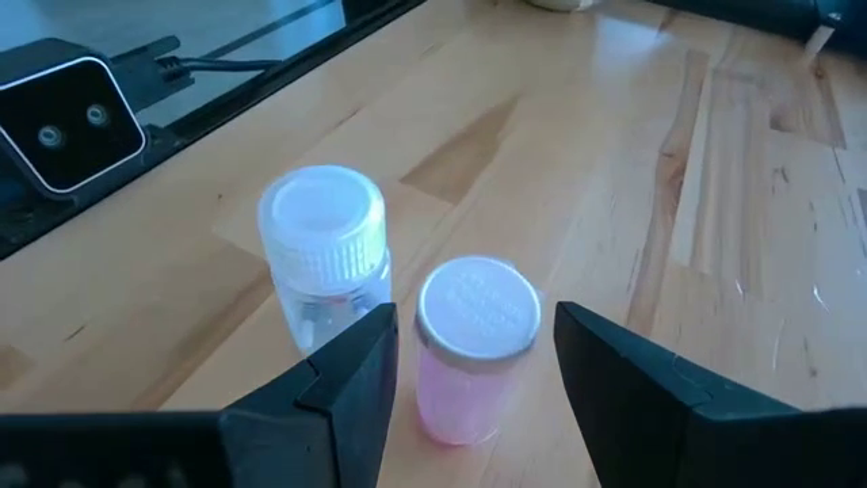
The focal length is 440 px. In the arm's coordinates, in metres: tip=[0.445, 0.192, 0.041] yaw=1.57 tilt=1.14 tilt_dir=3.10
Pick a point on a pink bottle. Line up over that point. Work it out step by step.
Pink bottle: pixel (473, 351)
Going straight down, the gripper lands at: (485, 319)
Offset right in the picture: about -0.005 m
Offset up in the picture: about -0.018 m
Picture right, in the arm's axes = (cos(yaw), sin(yaw)) = (cos(1.57), sin(1.57)) = (0.001, 1.000)
Picture up, in the arm's axes = (-sin(yaw), cos(yaw)) = (-1.000, 0.001)
Move = offset right * picture right + offset up * picture up = -0.005 * (0.001, 1.000) + (-0.018) * (-1.000, 0.001) = (0.018, -0.005) m
Target = tip + move = (0.445, 0.192) + (0.018, -0.005) = (0.463, 0.187) m
Length of the move = sqrt(0.018^2 + (-0.005)^2) = 0.019 m
Lined up already (within 0.02 m)? 0.019 < 0.02, so yes
